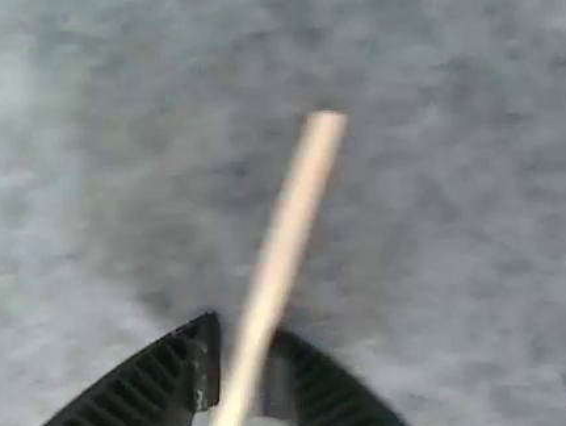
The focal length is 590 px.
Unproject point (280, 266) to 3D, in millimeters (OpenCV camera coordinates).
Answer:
(0, 10, 110)

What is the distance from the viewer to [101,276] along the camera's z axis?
11.1cm

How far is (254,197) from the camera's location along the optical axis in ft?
0.35

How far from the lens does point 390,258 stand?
0.11 metres

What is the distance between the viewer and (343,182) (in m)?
0.11

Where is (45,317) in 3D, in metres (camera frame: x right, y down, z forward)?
(-0.047, 0.020, 0.114)

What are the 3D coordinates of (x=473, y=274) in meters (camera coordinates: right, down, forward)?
(0.034, 0.011, 0.107)

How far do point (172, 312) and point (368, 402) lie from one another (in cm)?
4.0

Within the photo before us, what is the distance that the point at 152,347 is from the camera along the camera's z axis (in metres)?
0.12

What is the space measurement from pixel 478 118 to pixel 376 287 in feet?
0.11

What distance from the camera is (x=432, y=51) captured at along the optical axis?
0.10 meters

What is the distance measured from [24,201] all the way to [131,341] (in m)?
0.03

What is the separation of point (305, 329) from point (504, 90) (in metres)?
0.06

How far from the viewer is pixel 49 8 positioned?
0.343 ft

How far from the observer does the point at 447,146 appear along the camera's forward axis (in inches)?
4.01

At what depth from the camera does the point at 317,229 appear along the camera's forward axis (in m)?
0.11

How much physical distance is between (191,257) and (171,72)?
0.108 ft
